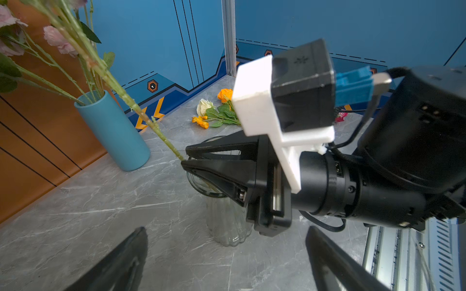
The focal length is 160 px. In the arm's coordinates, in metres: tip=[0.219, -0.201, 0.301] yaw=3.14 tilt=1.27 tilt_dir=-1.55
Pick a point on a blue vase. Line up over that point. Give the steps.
Blue vase: at (115, 132)
Spot straight below the gripper: below the image
Offset right in the image ≈ -0.287 m
Offset up in the image ≈ 0.284 m
Image right, in the arm's axes = (cos(yaw), sin(yaw)) = (cos(3.14), sin(3.14)) = (-1.000, 0.002)
Image up, in the arm's axes = (-sin(yaw), cos(yaw)) = (-0.002, -1.000)
Move = offset right · image right + offset up · image up = -0.287 · (-1.000, 0.002) + 0.284 · (-0.002, -1.000) = (0.286, -0.285) m
Goal = tip + move = (0.219, -0.201) + (0.286, -0.285) = (0.505, -0.486) m
Length of the move = √(0.286² + (-0.285)²) = 0.404 m
Already lined up (within 0.02 m)? 0.404 ≥ 0.02, so no
